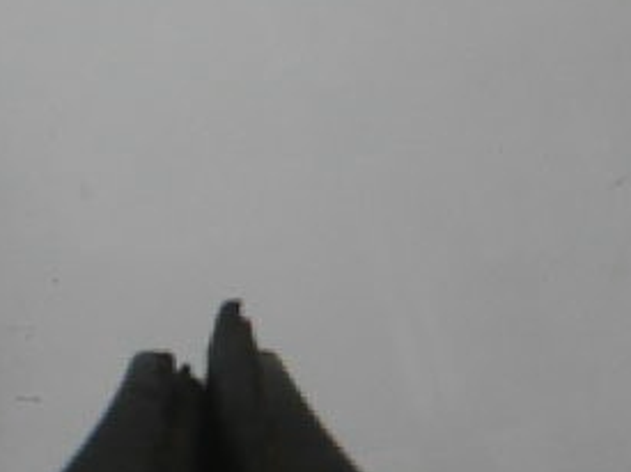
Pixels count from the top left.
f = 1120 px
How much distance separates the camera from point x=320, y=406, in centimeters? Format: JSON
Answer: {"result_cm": 39.9}
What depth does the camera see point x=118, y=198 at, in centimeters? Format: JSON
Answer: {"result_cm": 36.5}
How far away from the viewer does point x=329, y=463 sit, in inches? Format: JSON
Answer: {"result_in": 3.9}
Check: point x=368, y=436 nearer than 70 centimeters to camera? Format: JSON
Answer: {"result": true}
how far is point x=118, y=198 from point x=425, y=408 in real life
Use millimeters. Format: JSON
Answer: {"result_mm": 134}
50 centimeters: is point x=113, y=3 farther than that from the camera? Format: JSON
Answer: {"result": false}
